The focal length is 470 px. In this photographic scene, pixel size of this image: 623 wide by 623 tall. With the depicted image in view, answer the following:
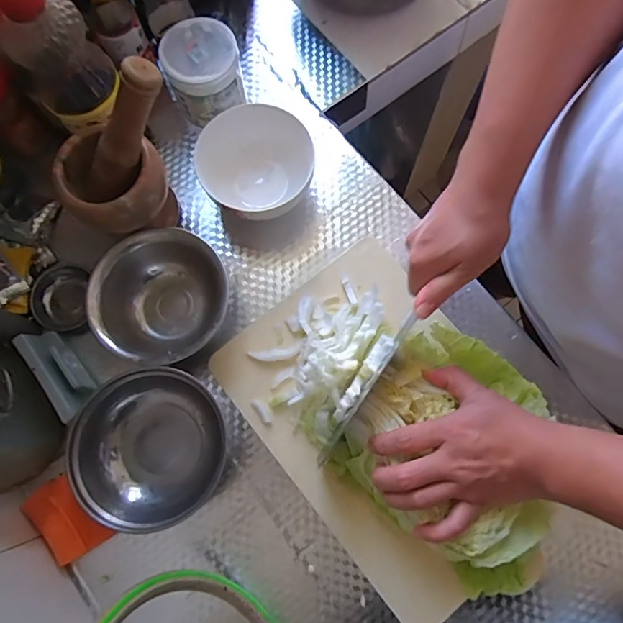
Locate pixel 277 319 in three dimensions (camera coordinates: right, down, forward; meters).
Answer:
(-0.038, 0.008, 0.523)

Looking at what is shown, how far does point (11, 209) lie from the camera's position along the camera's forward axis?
0.552 m

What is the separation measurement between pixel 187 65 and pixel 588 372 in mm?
526

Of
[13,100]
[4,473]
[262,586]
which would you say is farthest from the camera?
[262,586]

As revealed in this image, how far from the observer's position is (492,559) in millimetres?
404

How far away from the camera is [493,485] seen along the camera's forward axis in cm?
38.9

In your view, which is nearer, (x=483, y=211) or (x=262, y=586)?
(x=483, y=211)

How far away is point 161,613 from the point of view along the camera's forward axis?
0.448m

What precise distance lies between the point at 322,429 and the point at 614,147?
33.9 centimetres

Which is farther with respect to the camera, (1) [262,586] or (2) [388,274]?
(1) [262,586]

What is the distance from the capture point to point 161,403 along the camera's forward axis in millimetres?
475

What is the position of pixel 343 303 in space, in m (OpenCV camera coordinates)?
(0.035, -0.008, 0.516)

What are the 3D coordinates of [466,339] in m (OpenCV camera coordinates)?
(0.159, 0.028, 0.477)

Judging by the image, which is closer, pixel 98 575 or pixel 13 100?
pixel 98 575

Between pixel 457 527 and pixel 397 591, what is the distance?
11.8 cm

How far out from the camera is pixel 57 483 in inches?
18.19

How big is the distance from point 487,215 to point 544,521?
281 millimetres

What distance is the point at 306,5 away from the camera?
63.1cm

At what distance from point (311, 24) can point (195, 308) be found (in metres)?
0.413

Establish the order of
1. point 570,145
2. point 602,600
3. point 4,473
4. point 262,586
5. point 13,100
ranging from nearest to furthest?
1. point 570,145
2. point 4,473
3. point 602,600
4. point 13,100
5. point 262,586

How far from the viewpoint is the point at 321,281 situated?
52.7 centimetres

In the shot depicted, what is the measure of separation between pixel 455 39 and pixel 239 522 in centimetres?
81.1

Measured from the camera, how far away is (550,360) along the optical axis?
50.8cm
